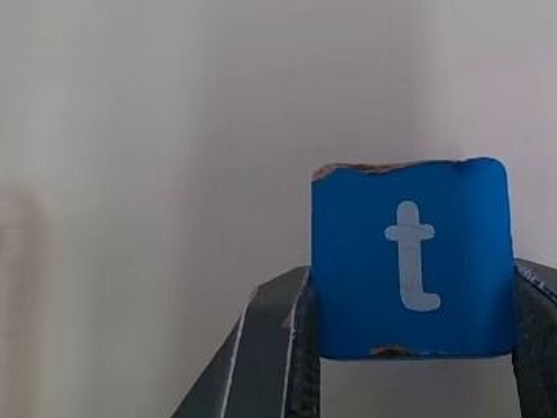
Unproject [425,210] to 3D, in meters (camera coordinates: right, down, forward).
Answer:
(0.023, 0.000, 0.094)

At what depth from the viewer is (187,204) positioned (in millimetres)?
132

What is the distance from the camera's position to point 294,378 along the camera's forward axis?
68mm

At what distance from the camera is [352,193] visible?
0.099m

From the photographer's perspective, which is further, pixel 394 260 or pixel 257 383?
pixel 394 260

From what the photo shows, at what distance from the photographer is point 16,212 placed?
5.58 inches

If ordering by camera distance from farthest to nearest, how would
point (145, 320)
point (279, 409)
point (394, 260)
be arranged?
point (145, 320)
point (394, 260)
point (279, 409)

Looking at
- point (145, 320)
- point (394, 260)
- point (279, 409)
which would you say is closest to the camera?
point (279, 409)

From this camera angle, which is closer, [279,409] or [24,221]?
[279,409]

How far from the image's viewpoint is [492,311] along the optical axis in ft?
0.288

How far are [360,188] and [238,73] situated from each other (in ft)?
0.174

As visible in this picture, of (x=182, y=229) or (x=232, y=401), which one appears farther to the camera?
(x=182, y=229)

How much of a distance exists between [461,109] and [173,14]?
7.0cm

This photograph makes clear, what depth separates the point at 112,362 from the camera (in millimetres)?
125

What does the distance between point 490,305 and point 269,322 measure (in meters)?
0.034

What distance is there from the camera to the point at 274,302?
0.083 metres

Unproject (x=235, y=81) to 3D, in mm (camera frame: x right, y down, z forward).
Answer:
(-9, -28, 138)

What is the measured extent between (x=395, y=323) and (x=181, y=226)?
0.057 metres

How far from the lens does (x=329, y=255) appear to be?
0.096 m

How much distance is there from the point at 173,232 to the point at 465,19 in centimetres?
7.7

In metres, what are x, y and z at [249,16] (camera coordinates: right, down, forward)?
(-0.006, -0.043, 0.142)

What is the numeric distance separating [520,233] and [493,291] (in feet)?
0.094

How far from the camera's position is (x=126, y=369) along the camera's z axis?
0.124 m
